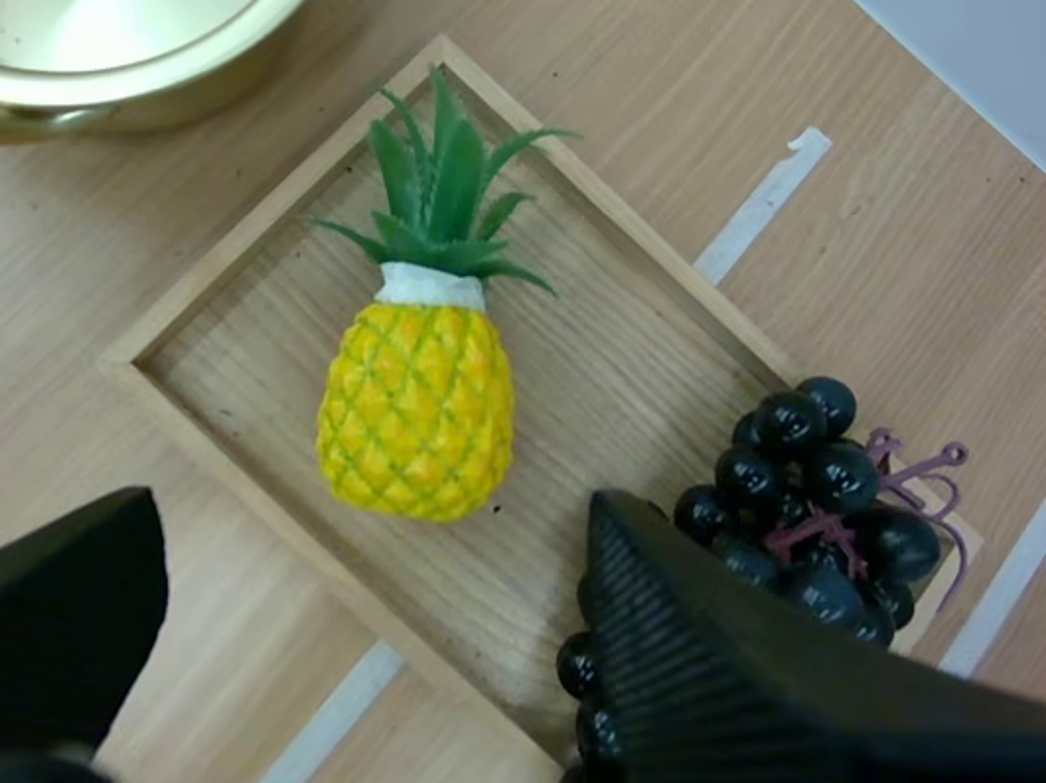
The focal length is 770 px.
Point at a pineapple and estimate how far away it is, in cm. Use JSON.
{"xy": [415, 432], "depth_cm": 20.1}
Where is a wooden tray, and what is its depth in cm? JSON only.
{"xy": [640, 367], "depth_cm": 27.2}
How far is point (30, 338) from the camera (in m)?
0.256
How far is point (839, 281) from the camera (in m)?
0.297
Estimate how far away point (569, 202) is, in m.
0.276
